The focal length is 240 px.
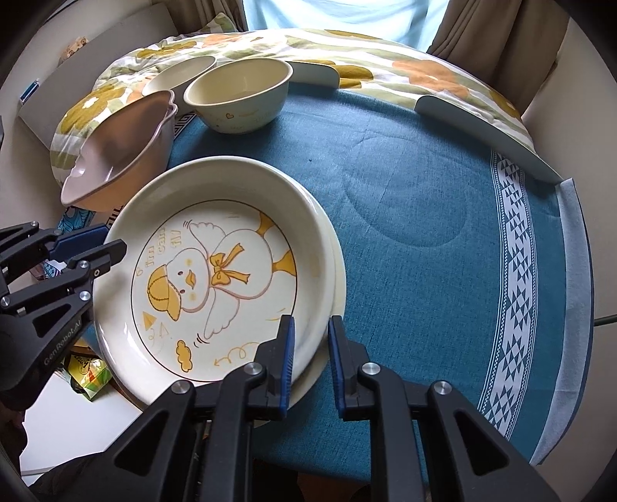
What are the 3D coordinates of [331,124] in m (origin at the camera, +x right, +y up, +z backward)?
(0.023, 0.143, -0.214)

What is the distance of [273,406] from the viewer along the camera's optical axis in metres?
0.063

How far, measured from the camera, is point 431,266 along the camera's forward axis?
0.548ft

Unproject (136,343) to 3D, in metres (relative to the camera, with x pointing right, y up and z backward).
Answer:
(-0.118, -0.054, -0.124)

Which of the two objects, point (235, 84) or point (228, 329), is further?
point (235, 84)

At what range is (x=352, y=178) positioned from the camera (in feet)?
0.627

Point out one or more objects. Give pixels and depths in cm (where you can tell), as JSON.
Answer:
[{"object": "smaller pale bowl", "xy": [181, 73]}, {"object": "cream bowl", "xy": [239, 97]}, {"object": "yellow duck drawing", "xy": [208, 278], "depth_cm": 14.5}, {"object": "patterned white band", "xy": [513, 251]}, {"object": "pink-brown shaped dish", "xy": [123, 139], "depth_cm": 19.7}, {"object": "flowered quilt", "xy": [386, 58]}]

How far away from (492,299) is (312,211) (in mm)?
169

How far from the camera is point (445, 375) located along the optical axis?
0.140 m

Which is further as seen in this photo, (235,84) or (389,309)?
(235,84)

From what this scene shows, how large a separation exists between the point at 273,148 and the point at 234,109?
0.177 feet

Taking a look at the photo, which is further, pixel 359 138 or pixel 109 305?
pixel 359 138

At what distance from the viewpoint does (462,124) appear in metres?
0.207

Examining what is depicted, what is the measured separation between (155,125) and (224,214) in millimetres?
178

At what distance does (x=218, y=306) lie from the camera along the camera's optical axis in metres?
0.139

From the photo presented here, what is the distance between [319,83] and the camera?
234 mm

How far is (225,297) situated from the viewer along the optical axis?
14.0cm

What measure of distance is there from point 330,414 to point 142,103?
0.353m
